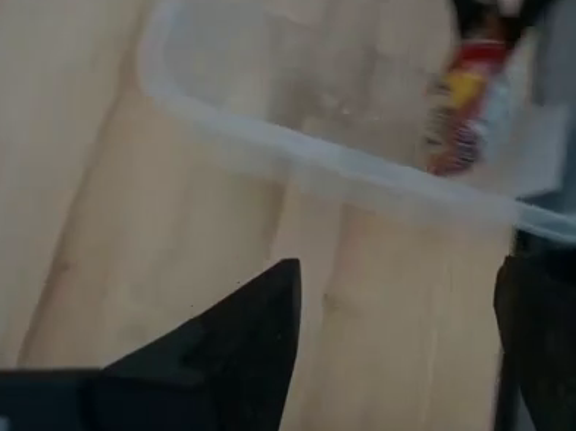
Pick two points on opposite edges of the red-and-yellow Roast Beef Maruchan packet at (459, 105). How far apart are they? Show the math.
Real span ≈ 3.1 cm
Endpoints: (433, 99), (483, 111)
Span in the image = √((483 - 433)² + (111 - 99)²) = 51 px
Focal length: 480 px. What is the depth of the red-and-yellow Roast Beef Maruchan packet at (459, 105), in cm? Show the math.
Distance from the camera = focal length · real span / span in the image = 480 · 3.1 / 51 = 29.2 cm
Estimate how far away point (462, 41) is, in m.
0.280
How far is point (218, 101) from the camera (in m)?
0.364
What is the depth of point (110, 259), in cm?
32.1
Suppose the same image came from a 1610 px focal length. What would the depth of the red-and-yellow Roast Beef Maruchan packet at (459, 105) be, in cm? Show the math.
Distance from the camera = focal length · real span / span in the image = 1610 · 3.1 / 51 = 97.9 cm
